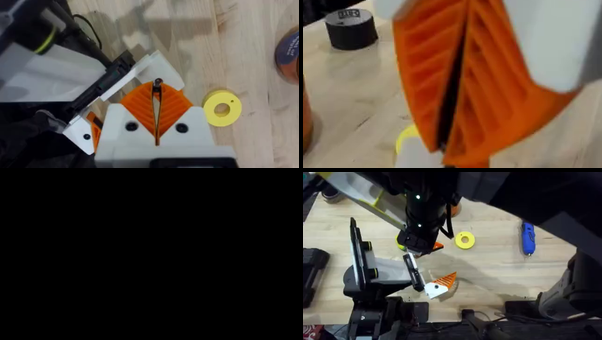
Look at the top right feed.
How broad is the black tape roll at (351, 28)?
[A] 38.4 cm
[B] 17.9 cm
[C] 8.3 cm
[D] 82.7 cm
[C] 8.3 cm
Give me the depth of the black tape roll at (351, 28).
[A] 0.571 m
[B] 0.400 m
[A] 0.571 m
